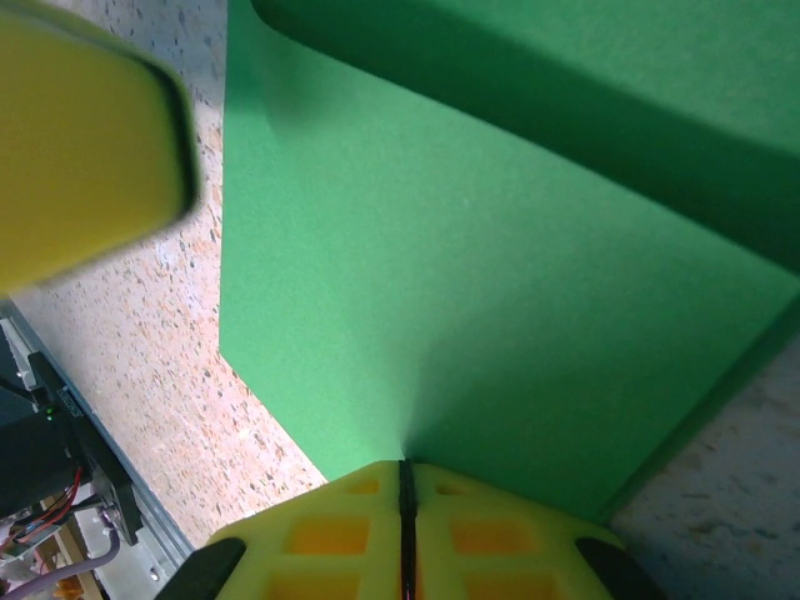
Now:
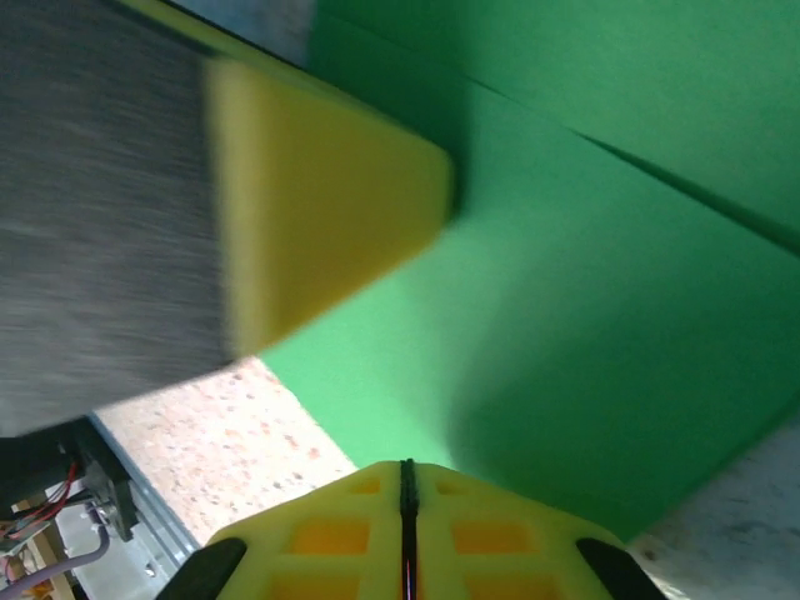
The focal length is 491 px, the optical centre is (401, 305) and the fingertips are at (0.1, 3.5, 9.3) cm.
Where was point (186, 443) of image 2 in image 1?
[173, 444]
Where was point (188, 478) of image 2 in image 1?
[178, 480]
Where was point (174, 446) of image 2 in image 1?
[163, 448]
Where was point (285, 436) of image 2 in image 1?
[254, 435]
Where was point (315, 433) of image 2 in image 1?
[279, 433]
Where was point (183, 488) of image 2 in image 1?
[175, 491]
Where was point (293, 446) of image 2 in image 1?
[261, 446]
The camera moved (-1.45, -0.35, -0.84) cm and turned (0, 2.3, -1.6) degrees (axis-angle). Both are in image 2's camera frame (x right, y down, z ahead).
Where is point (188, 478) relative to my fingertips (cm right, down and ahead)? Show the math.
Match in image 1: (178, 480)
Lens distortion: small
With the camera's turn undone = (178, 480) rotated by (0, -2.3, 1.6) degrees = (149, 477)
Shift in x = 149 − 188 = -39 px
Pixels from centre = 149 − 401 = -252 px
Depth = (focal length × move right − pixels from centre × move ahead) / shift = (491 × (-1.45) − (-252) × (-0.84)) / (-39) = (-711.95 − 211.68) / (-39) = -923.63 / (-39) = 23.7 cm
Right of the camera = (x − centre x) × depth / focal length = (188 − 401) × 23.7 / 491 = -10.3 cm
Down from the camera = (y − centre y) × depth / focal length = (478 − 305) × 23.7 / 491 = 8.4 cm
Offset = (right, down, depth) − fingertips = (-10.3, 8.4, 23.7) − (0.1, 3.5, 9.3) = (-10.4, 4.9, 14.4) cm
Would closing now pinch that exact spot? no
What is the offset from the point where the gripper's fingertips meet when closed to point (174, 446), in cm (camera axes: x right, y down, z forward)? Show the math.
Match in image 1: (163, 448)
Lens distortion: small
With the camera's turn undone = (163, 448) rotated by (0, -2.3, 1.6) degrees = (134, 444)
Shift in x = 134 − 174 = -40 px
Pixels from centre = 134 − 401 = -267 px
Depth = (focal length × move right − pixels from centre × move ahead) / shift = (491 × (-1.45) − (-267) × (-0.84)) / (-40) = (-711.95 − 224.28) / (-40) = -936.23 / (-40) = 23.4 cm
Right of the camera = (x − centre x) × depth / focal length = (174 − 401) × 23.4 / 491 = -10.8 cm
Down from the camera = (y − centre y) × depth / focal length = (446 − 305) × 23.4 / 491 = 6.7 cm
Offset = (right, down, depth) − fingertips = (-10.8, 6.7, 23.4) − (0.1, 3.5, 9.3) = (-10.9, 3.2, 14.1) cm
Would closing now pinch that exact spot? no
